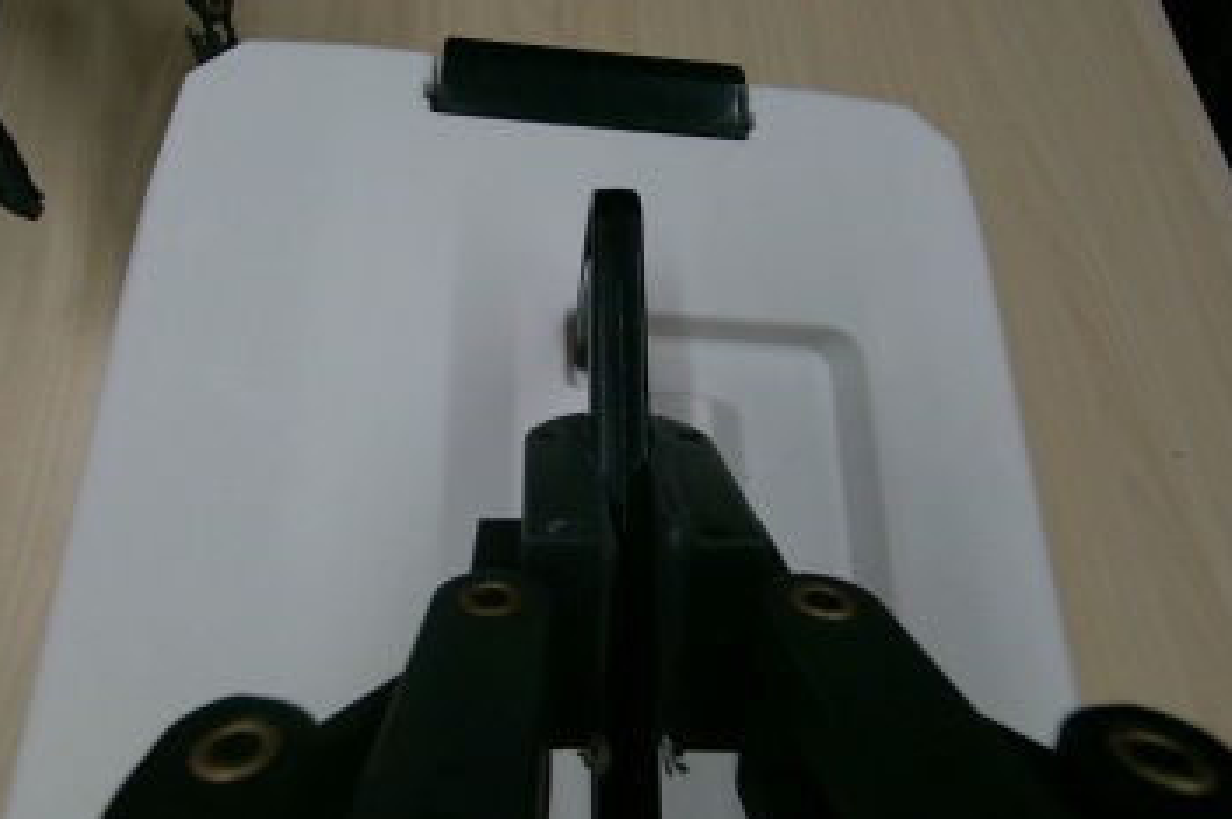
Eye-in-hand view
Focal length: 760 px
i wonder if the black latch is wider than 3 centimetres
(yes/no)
No.
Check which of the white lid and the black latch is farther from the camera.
The black latch.
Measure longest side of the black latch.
6.5 centimetres.
